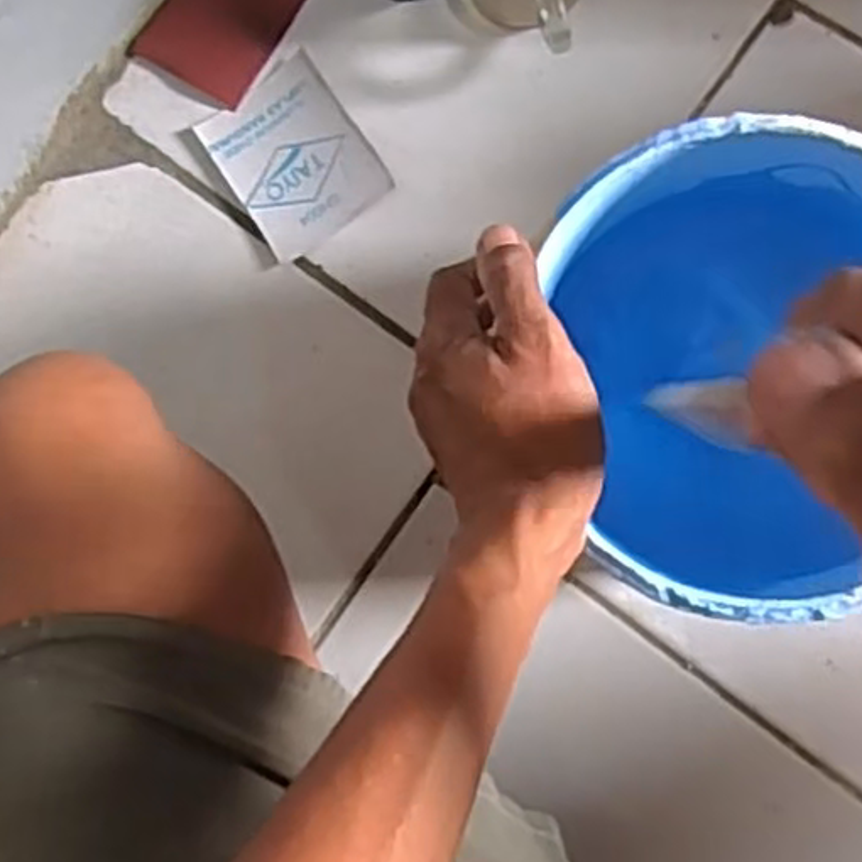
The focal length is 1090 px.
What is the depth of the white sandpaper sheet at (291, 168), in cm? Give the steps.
Edge pixels: (253, 86), (350, 223)
Real size ≈ 9.4 cm
Size in the image = √((350 - 253)² + (223 - 86)²) = 168 px
Depth = focal length × real size / size in the image = 1090 × 9.4 / 168 = 61.0 cm
